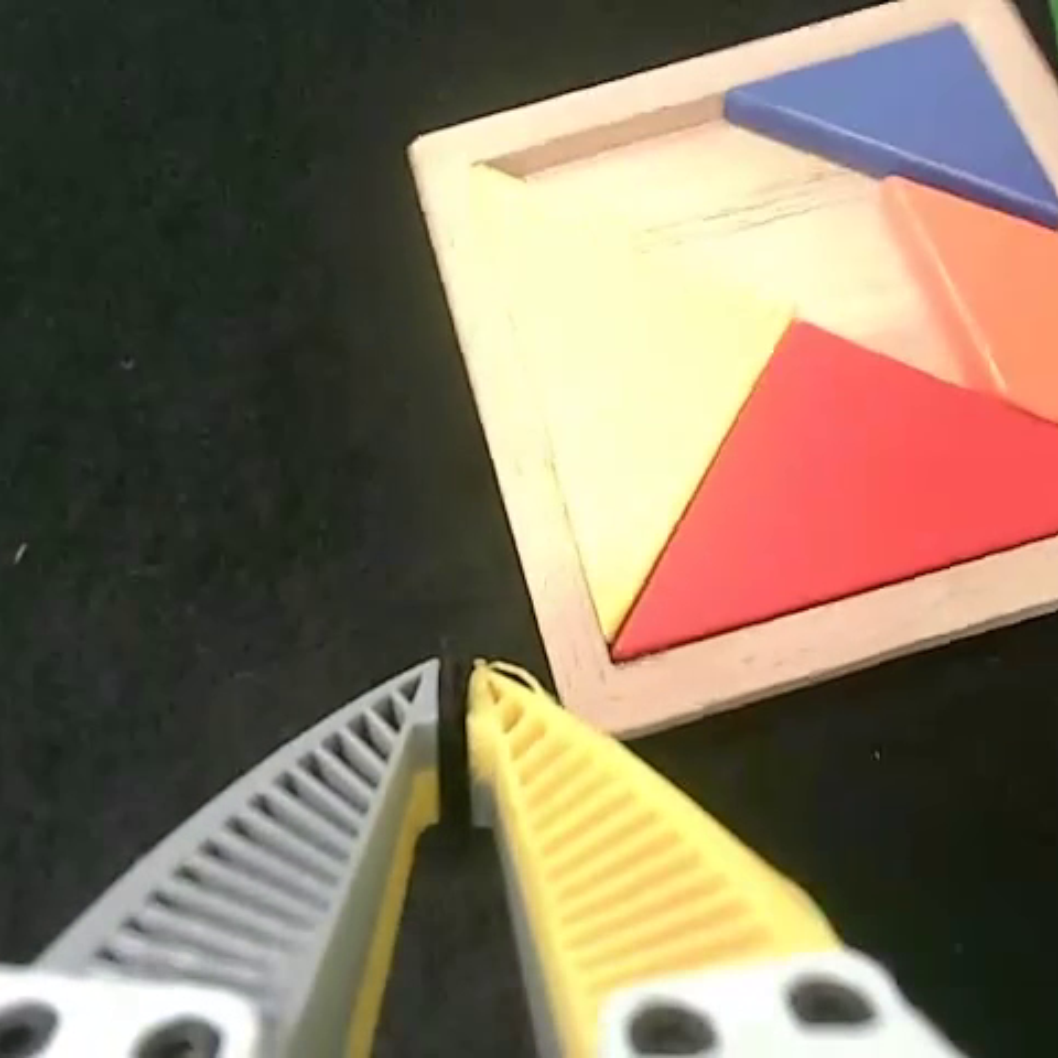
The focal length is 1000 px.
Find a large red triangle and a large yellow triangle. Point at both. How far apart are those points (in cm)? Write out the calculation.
Large red triangle: pixel (862, 472), depth ≈ 17.3 cm
Large yellow triangle: pixel (646, 351), depth ≈ 18.5 cm
Offset in the image plane ≈ 4.2 cm
Depth offset = 18.5 − 17.3 = 1.2 cm
Distance = √(offset in the image plane² + depth offset²) = √(4.2² + 1.2²) = 4.4 cm
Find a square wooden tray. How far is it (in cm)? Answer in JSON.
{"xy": [646, 144], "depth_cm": 20.1}
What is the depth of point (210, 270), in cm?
20.2
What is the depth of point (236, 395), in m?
0.192
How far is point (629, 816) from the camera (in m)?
0.099
